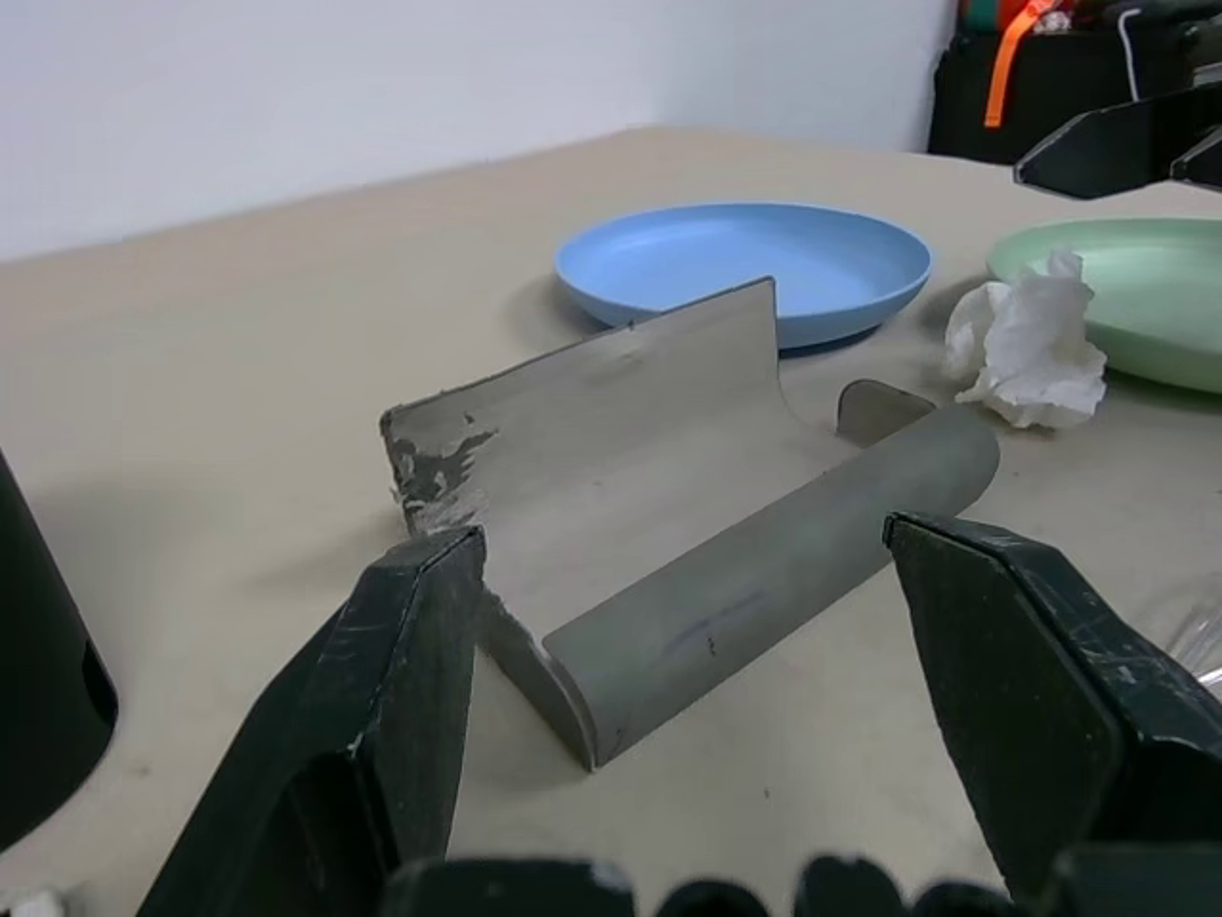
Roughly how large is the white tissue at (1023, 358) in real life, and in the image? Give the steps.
Physical span ≈ 5.2 cm
Edge pixels: (1010, 285), (1035, 422)
Apparent span = √((1035 - 1010)² + (422 - 285)²) = 139 px
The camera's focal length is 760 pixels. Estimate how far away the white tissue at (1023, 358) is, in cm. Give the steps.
Depth = focal length × physical span / apparent span = 760 × 5.2 / 139 = 28.4 cm
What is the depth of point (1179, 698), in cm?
6.1
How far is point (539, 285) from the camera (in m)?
0.43
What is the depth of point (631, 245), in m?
0.47
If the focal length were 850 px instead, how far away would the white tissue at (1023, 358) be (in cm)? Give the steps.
Depth = focal length × physical span / apparent span = 850 × 5.2 / 139 = 31.8 cm
